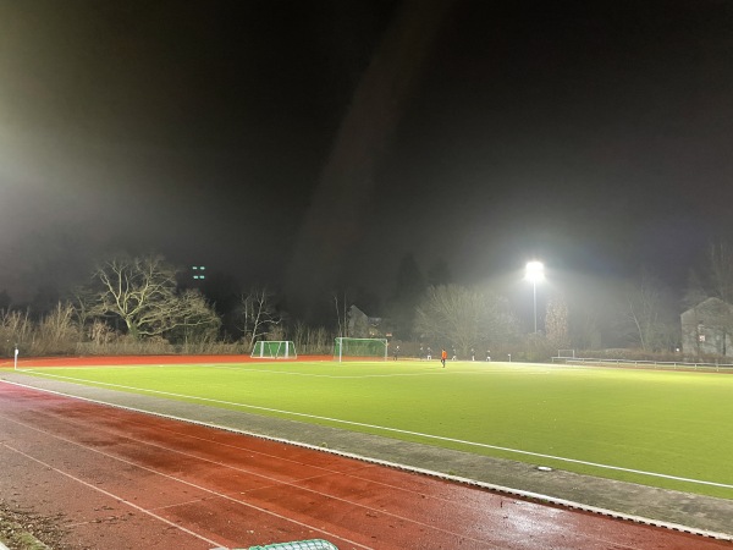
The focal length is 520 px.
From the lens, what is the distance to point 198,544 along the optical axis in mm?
4535

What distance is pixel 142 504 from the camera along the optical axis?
220 inches

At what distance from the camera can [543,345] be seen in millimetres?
57812

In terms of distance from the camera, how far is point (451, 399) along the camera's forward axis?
666 inches

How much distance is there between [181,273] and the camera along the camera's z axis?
61844mm

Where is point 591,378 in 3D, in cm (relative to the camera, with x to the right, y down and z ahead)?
(1268, 581, 2903)

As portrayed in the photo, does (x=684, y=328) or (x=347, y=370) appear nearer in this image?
(x=347, y=370)

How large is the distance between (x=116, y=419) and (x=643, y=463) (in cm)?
1013

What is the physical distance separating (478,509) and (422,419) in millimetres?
6503

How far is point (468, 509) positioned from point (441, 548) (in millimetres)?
1177

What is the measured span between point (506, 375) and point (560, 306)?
45.5 metres

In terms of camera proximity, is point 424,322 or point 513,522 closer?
point 513,522

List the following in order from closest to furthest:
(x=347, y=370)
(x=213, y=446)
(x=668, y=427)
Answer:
(x=213, y=446) → (x=668, y=427) → (x=347, y=370)

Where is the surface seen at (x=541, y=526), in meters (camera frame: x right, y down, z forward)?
(1.75, 2.50, 5.14)

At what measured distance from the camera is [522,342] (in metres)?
64.8

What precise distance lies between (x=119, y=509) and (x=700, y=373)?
40990 mm

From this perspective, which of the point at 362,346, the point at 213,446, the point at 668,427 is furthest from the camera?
the point at 362,346

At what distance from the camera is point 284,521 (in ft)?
16.9

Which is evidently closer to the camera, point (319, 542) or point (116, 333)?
point (319, 542)

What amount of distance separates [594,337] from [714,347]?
1441 centimetres

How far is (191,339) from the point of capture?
2217 inches

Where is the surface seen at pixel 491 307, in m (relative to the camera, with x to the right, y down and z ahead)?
(16.61, 4.29, 68.44)

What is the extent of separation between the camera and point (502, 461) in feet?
25.6
